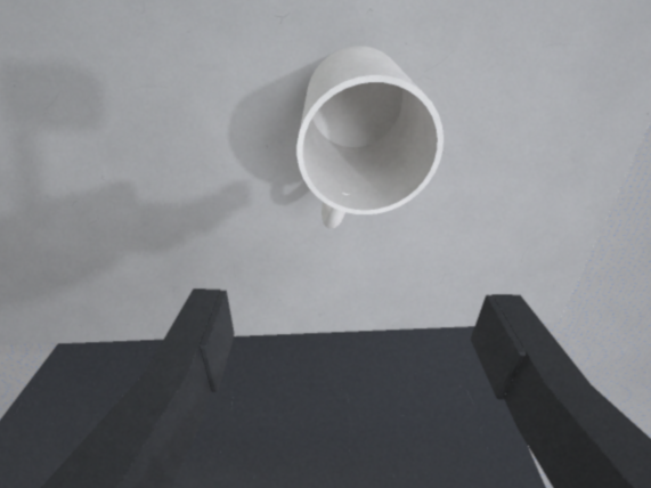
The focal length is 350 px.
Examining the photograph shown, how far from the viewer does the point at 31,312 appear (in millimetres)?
421

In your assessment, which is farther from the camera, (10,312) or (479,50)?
(10,312)

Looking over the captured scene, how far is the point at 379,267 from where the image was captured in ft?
1.23

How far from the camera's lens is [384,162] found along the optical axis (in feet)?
0.82

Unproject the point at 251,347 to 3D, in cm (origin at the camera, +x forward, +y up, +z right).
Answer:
(73.5, -21.8, -15.8)

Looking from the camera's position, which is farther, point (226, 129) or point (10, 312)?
point (10, 312)

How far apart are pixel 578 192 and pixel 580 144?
48mm

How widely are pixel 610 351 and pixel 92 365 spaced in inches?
74.29

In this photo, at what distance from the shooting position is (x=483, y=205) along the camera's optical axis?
0.33 metres

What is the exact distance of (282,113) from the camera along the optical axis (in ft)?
0.91

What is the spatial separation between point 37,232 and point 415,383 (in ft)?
2.00

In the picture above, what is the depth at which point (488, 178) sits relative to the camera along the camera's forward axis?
1.024 feet

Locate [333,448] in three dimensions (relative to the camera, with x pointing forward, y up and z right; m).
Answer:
(0.566, -0.328, 0.012)

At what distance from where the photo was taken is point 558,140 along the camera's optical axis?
29.2 cm

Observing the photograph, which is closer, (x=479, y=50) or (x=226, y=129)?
(x=479, y=50)

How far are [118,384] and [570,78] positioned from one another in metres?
0.84

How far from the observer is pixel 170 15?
0.773ft

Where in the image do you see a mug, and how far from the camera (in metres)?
(366, 135), 0.284 metres
